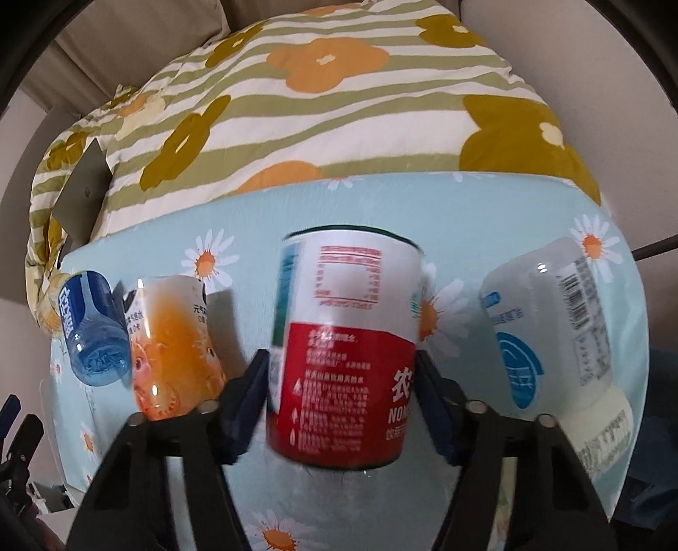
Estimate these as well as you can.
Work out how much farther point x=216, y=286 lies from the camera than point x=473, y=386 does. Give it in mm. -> about 39 mm
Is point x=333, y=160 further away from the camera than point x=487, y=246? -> yes
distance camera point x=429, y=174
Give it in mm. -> about 159 mm
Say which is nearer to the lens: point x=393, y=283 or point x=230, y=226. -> point x=393, y=283
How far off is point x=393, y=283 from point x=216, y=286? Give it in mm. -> about 127 mm
